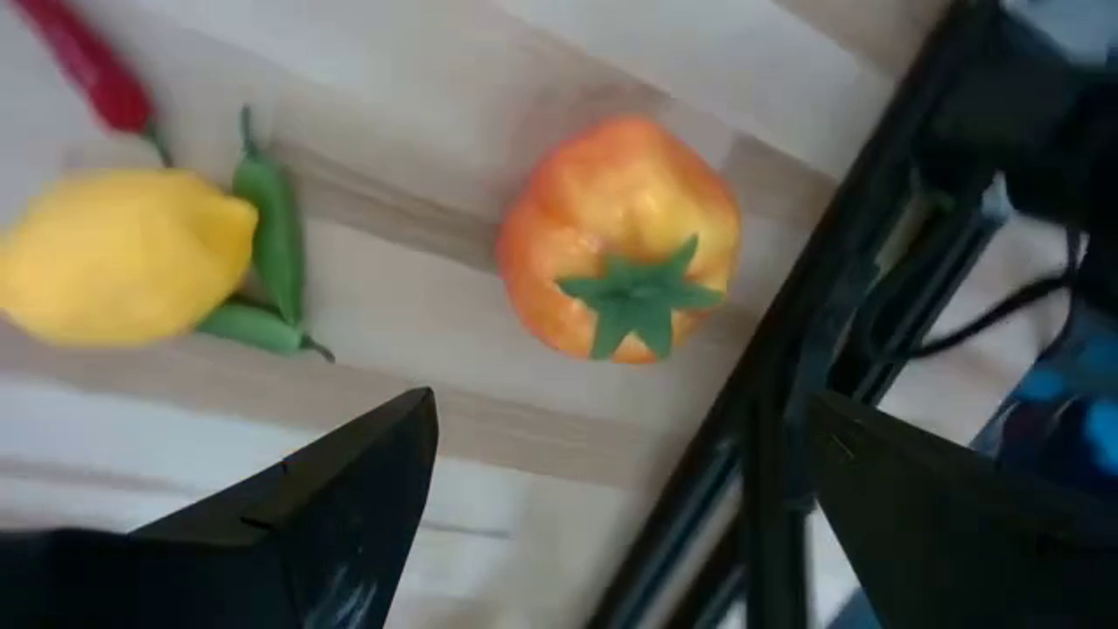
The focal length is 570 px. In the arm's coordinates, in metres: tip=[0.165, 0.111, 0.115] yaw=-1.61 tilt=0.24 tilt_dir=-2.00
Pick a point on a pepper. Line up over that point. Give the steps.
Pepper: pixel (615, 236)
Where the gripper would land: (549, 279)
Gap right in the image ≈ 0.020 m
Gap up in the image ≈ 0.013 m
Image right, in the arm's axes = (cos(yaw), sin(yaw)) = (cos(-1.61), sin(-1.61)) = (-0.039, -0.999)
Image up, in the arm's axes = (-sin(yaw), cos(yaw)) = (0.999, -0.039)
Move = gap right × image right + gap up × image up = 0.020 × (-0.039, -0.999) + 0.013 × (0.999, -0.039) = (0.012, -0.020) m
Target = tip + move = (0.165, 0.111) + (0.012, -0.020) = (0.177, 0.091) m
Length of the move = √(0.012² + (-0.020)²) = 0.023 m
Lined up already (within 0.02 m)? 0.023 ≥ 0.02, so no
